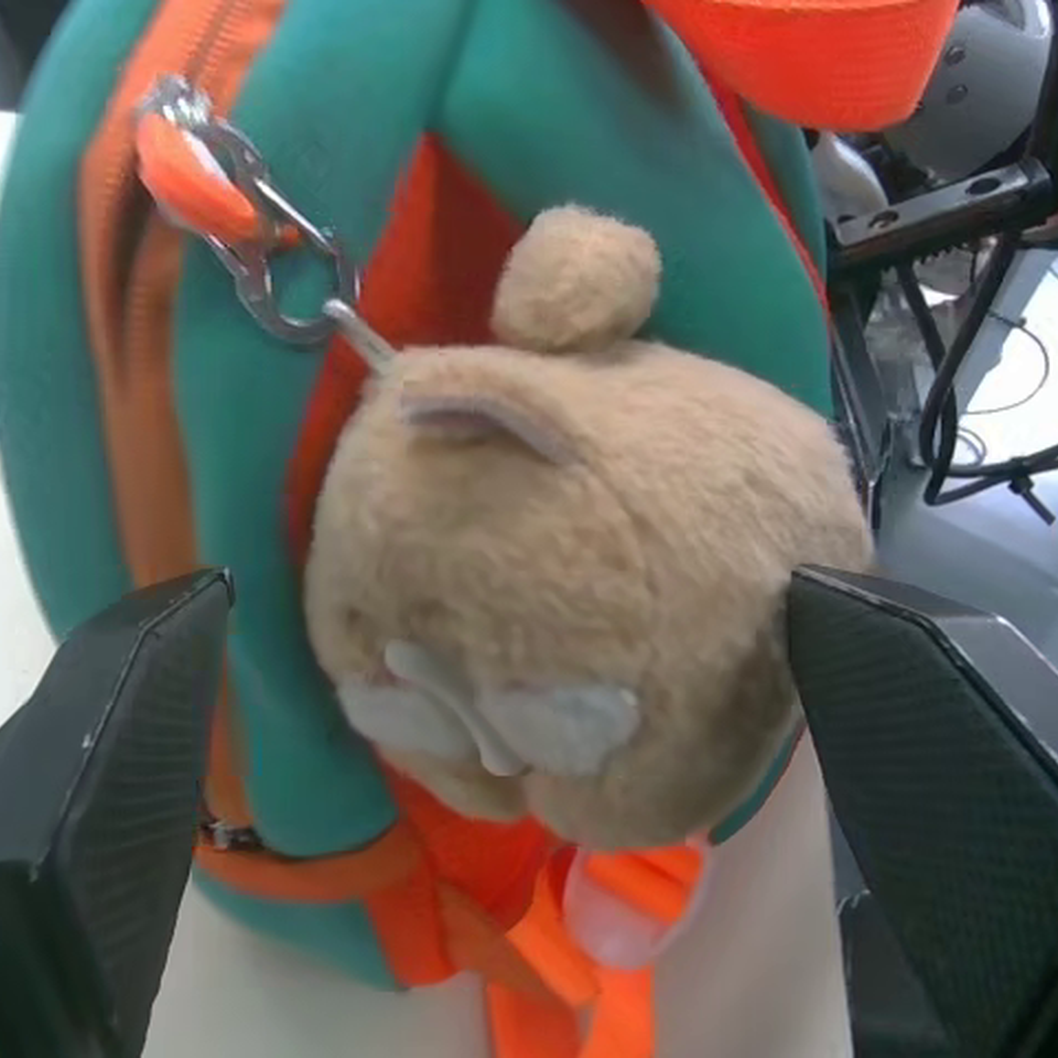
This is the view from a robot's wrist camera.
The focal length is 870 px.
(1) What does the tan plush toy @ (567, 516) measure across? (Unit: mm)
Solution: 69 millimetres
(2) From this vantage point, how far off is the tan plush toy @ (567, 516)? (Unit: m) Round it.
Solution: 0.09 metres
